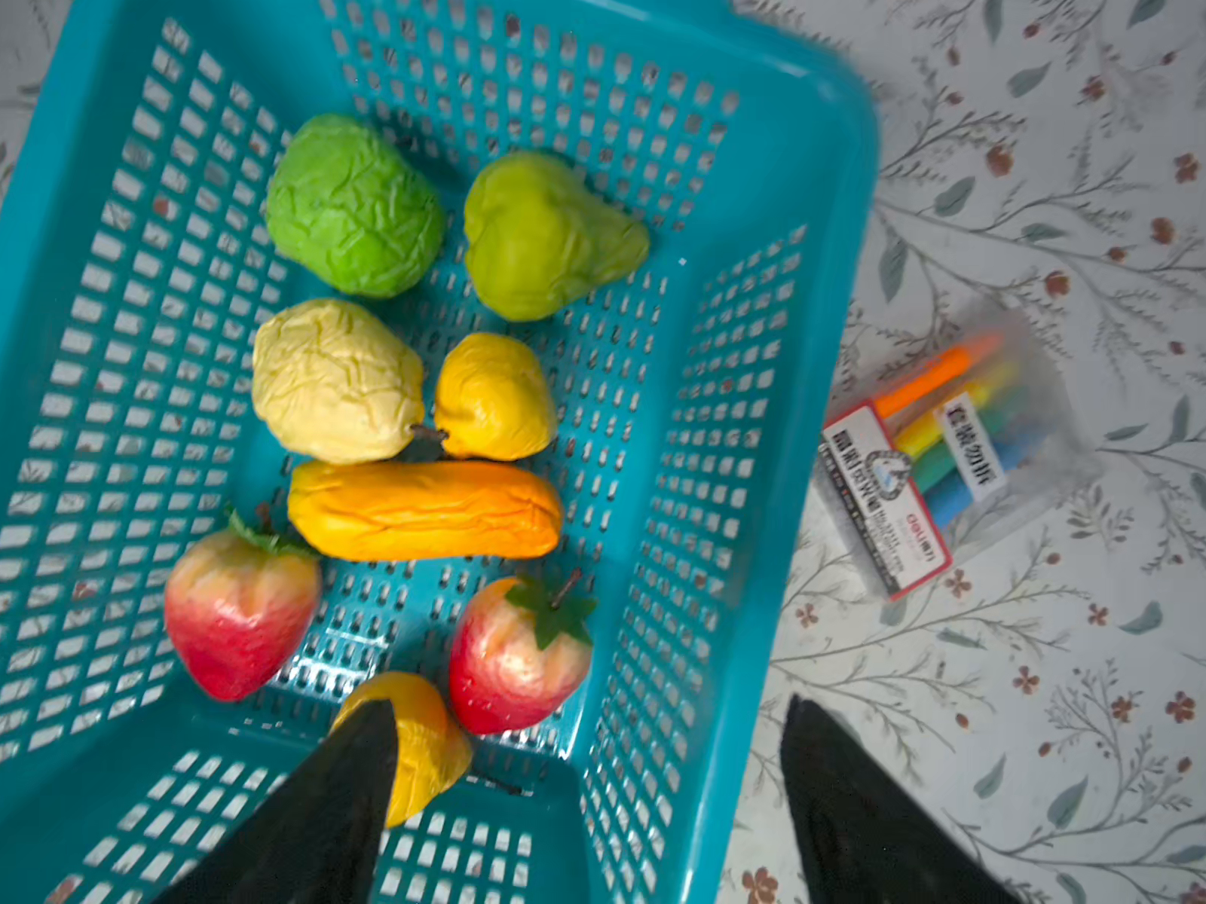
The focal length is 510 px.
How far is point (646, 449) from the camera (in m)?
0.268
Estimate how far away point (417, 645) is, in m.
0.256
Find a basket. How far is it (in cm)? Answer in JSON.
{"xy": [73, 770], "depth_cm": 19.9}
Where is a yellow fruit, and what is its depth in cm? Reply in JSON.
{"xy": [495, 412], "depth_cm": 21.4}
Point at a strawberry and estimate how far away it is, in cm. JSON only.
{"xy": [521, 661], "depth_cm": 21.0}
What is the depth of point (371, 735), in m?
0.082
